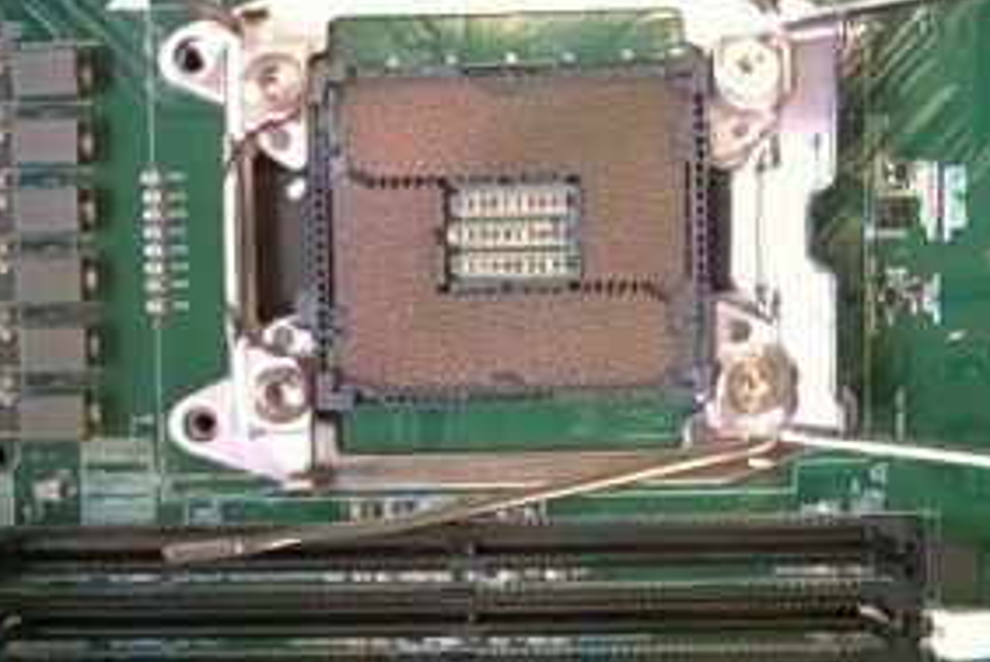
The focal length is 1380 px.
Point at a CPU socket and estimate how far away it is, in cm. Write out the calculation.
Position in the image: (522, 229)
Edges: (225, 237), (805, 225)
Size in pixels = sqrt((805 - 225)**2 + (237 - 225)**2) = 580 px
Physical size ~ 8.5 cm
Depth = focal length * physical size / size in pixels = 1380 * 8.5 / 580 = 20.2 cm
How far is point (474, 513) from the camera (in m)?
0.21
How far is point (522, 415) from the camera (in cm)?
21.2
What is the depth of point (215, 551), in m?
0.20
